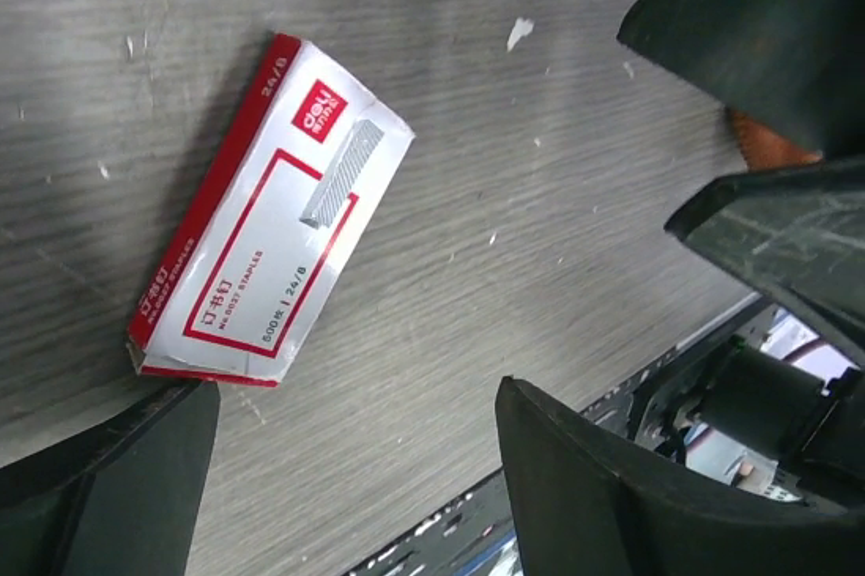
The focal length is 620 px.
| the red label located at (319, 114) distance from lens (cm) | 12.4 |
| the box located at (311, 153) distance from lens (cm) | 12.7 |
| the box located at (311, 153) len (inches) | 2.8 |
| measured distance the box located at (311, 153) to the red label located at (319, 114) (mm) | 8 |
